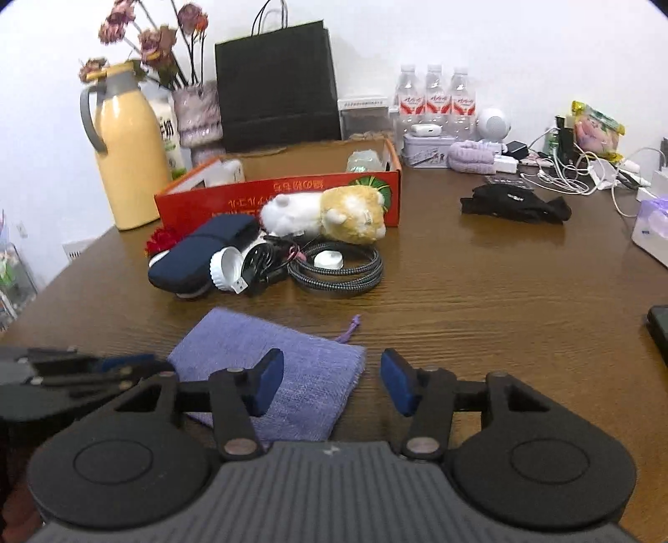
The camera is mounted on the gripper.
Q1. Is the spot at pixel <330, 77> more remote from the camera than the pouch @ <306, 369>? (yes/no)
A1. Yes

Q2. For the log: distance between the spot at pixel <111, 287> and the pouch @ <306, 369>, in mm? No need to be exact. Just the number.
A2. 296

Q3. How far from the camera would you say the spot at pixel <239, 302> is, in mm? No need to be exact. Just the number.
A3. 271

Q4. Can you tell how far the spot at pixel <508, 129> is from the camera, in mm? No need to be exact. Just the number.
A4. 569

Q5. I'd like to know the distance between the spot at pixel <512, 49> and the spot at pixel <239, 302>. Report lengths in mm. No need to be exact. Just the number.
A5. 794

Q6. How distant is the spot at pixel <508, 129> from the spot at pixel <393, 72>, in mm? No need to be exact. Just the number.
A6. 292

Q7. what's the real distance the spot at pixel <330, 77> to the spot at pixel <380, 156>
Report lengths in mm. No need to be exact. Just the number.
A7. 216

Q8. In terms of depth, which comes first from the camera: the spot at pixel <111, 287> or the spot at pixel <380, 156>?
A8. spot at pixel <111, 287>

